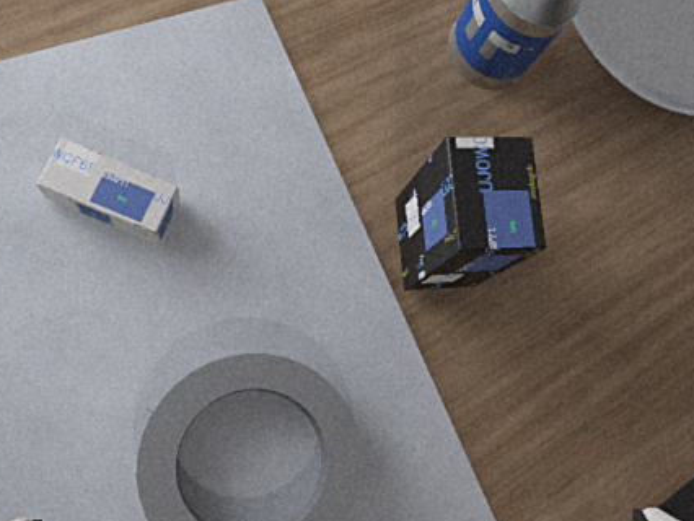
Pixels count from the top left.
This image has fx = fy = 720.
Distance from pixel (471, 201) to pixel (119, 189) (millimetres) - 182 millimetres
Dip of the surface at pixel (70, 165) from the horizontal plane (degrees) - 0 deg
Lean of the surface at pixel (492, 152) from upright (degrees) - 90 deg
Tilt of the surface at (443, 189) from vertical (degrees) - 1 deg
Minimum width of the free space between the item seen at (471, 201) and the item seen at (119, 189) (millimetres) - 125 millimetres
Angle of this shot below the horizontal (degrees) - 73 deg
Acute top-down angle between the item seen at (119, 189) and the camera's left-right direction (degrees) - 21 deg
